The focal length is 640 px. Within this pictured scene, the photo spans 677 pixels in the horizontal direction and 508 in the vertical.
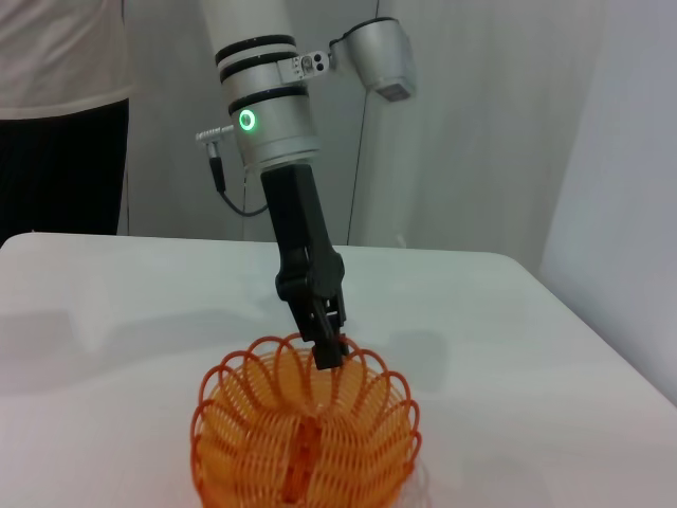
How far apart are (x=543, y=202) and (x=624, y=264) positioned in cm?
17.4

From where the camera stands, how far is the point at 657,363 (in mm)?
642

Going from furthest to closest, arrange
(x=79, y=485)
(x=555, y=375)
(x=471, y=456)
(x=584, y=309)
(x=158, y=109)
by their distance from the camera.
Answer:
1. (x=158, y=109)
2. (x=584, y=309)
3. (x=555, y=375)
4. (x=471, y=456)
5. (x=79, y=485)

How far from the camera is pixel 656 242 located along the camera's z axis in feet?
2.121

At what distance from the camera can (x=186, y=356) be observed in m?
0.540

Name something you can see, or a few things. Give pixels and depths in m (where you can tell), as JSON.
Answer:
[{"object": "basket", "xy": [308, 434], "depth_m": 0.426}, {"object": "person", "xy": [63, 118]}]

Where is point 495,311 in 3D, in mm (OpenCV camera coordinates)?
(165, 62, 708)

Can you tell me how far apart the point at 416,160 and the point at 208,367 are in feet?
2.799

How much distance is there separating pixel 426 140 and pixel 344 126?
46.1 centimetres

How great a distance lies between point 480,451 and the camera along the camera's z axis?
1.589 ft

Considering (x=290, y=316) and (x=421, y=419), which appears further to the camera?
(x=290, y=316)

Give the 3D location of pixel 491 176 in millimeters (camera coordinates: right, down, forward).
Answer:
(222, -122, 979)

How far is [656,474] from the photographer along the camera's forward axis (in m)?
0.493

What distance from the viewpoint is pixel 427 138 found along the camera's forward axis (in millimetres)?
1228

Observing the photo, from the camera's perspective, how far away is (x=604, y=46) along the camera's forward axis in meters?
0.725

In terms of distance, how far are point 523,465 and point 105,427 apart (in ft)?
0.988

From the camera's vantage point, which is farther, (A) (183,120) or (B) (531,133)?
(A) (183,120)

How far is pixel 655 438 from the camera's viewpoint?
1.757ft
